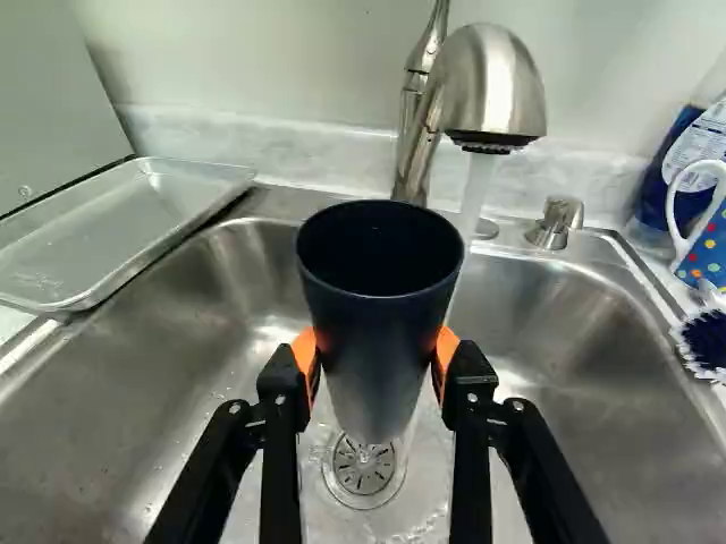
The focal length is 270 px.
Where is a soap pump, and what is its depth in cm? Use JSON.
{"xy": [556, 222], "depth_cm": 34.8}
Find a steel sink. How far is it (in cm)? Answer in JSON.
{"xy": [171, 385], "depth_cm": 33.9}
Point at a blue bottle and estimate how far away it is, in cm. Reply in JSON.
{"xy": [680, 164], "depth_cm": 32.1}
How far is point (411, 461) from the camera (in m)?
0.368
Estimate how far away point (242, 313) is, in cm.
44.0
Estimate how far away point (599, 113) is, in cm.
35.8
